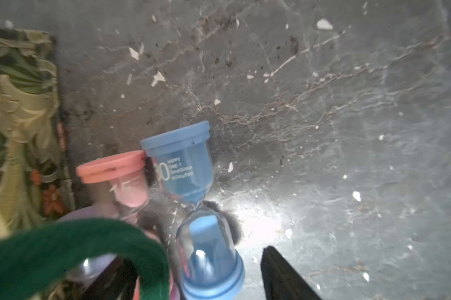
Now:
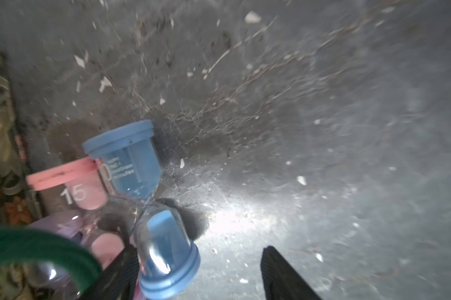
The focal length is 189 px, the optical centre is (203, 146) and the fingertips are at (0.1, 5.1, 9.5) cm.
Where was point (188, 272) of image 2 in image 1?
[234, 285]
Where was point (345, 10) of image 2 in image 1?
[425, 25]
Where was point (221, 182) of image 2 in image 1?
[270, 190]
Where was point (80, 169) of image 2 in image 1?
[130, 165]
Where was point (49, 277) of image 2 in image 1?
[85, 272]
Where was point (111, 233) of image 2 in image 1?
[148, 231]
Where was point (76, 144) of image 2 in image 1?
[120, 138]
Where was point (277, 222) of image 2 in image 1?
[325, 236]
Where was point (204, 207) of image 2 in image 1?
[248, 214]
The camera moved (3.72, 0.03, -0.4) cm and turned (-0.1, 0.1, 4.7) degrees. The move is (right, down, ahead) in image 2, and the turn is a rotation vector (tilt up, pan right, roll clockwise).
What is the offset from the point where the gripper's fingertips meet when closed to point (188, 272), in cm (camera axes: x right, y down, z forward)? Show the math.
In image 1: (234, 285)
Lens distortion: small
With the camera's turn undone = (234, 285) rotated by (0.1, -0.1, -4.7) degrees = (245, 281)
Shift in x = 245 − 188 = 57 px
Pixels from centre = 245 − 203 = 42 px
Depth = (focal length × move right − pixels from centre × move ahead) ÷ shift = (189 × 3.72 − 42 × (-0.4)) ÷ 57 = (703.08 − (-16.8)) ÷ 57 = 719.88 ÷ 57 = 12.6 cm
Right of the camera ≈ -1.0 cm
Down from the camera ≈ 7.9 cm
From the fingertips = (right, down, depth) − fingertips = (-1.0, 7.9, 12.6) − (0.1, 5.1, 9.5) = (-1.1, 2.8, 3.1) cm
Is that point where the fingertips would close? no
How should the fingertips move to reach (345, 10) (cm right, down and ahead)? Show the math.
In image 1: (425, 25)
Lens distortion: small
With the camera's turn undone = (425, 25) rotated by (0.1, -0.1, -4.7) degrees = (414, 7)
Shift in x = 414 − 345 = 69 px
Pixels from centre = 414 − 203 = 211 px
Depth = (focal length × move right − pixels from centre × move ahead) ÷ shift = (189 × 3.72 − 211 × (-0.4)) ÷ 69 = (703.08 − (-84.4)) ÷ 69 = 787.48 ÷ 69 = 11.4 cm
Right of the camera ≈ 8.6 cm
Down from the camera ≈ -7.7 cm
From the fingertips = (right, down, depth) − fingertips = (8.6, -7.7, 11.4) − (0.1, 5.1, 9.5) = (8.5, -12.8, 1.9) cm
Is that point where the fingertips would close? no
